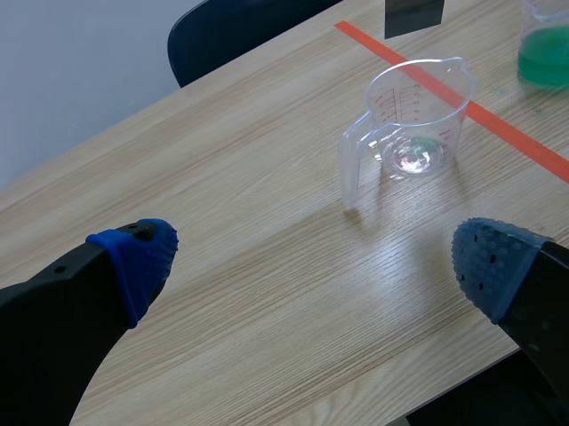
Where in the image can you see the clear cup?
(417, 114)

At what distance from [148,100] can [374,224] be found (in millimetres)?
814

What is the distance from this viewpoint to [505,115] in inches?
14.57

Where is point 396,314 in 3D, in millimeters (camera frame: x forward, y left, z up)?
(292, -92, -80)

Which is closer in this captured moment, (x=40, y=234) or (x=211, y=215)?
(x=211, y=215)

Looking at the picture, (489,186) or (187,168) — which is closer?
(489,186)

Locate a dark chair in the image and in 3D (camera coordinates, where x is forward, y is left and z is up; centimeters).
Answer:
(240, 31), at (63.9, 8.7, 34.9)

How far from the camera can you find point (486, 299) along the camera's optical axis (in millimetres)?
91

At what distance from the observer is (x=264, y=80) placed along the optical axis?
55.4cm

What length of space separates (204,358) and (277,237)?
5.44 inches

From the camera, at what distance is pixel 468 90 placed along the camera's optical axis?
30.4 centimetres

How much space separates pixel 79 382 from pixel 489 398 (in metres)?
0.477

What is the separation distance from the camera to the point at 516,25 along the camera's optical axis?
0.446 metres

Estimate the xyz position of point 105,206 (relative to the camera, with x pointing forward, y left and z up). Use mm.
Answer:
(496, 260, 20)

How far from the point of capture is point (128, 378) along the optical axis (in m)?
0.334

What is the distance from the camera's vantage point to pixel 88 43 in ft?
2.512

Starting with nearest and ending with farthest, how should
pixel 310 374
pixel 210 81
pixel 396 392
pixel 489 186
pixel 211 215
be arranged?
pixel 396 392, pixel 310 374, pixel 489 186, pixel 211 215, pixel 210 81

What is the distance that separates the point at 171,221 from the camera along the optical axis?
0.438 metres

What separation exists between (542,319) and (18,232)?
2.117 feet
